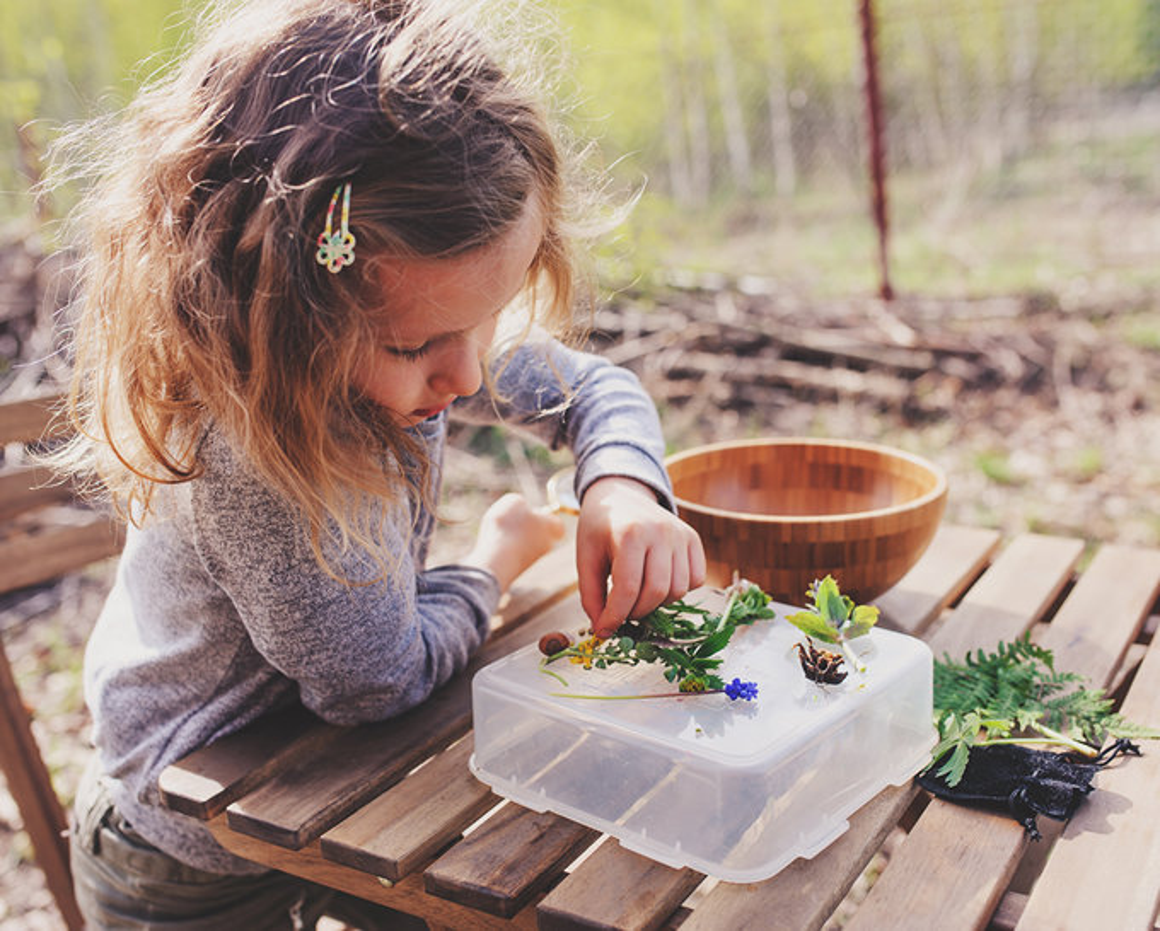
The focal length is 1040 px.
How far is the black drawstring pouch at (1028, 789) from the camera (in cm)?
80.7
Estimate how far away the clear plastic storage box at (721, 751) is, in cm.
78.4
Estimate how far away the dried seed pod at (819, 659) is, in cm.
81.2
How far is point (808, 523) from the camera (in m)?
1.052
